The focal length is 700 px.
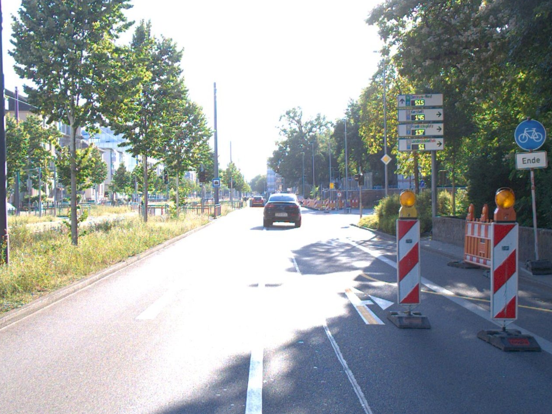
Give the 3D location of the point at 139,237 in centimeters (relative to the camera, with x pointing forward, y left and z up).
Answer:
(2095, 408, -88)

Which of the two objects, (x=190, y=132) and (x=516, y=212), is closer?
(x=516, y=212)

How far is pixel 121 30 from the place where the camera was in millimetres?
17365

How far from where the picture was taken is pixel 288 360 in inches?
264

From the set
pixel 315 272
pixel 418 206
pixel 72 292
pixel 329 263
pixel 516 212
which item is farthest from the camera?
pixel 418 206

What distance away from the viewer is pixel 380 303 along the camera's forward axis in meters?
10.8

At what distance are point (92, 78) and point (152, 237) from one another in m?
5.31

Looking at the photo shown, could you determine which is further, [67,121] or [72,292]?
[67,121]

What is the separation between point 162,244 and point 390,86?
22.6 metres

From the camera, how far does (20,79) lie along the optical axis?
16697 mm

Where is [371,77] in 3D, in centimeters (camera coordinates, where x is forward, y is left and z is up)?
(3933, -533, 689)

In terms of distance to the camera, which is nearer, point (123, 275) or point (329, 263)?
point (123, 275)

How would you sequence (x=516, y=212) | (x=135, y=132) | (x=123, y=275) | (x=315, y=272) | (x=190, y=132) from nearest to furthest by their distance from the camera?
(x=123, y=275) < (x=315, y=272) < (x=516, y=212) < (x=135, y=132) < (x=190, y=132)

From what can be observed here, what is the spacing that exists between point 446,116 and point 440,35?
830cm

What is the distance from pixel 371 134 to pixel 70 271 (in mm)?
29029

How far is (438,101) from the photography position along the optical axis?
93.4 ft

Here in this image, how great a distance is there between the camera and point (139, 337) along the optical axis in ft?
25.6

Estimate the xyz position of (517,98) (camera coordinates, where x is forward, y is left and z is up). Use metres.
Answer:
(29.01, -9.82, 4.21)

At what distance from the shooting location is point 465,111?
32094mm

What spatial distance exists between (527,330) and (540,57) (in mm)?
9211

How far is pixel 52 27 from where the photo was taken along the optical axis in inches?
609

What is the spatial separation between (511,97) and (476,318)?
2240 centimetres

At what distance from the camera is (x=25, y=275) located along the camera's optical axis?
10.6 m
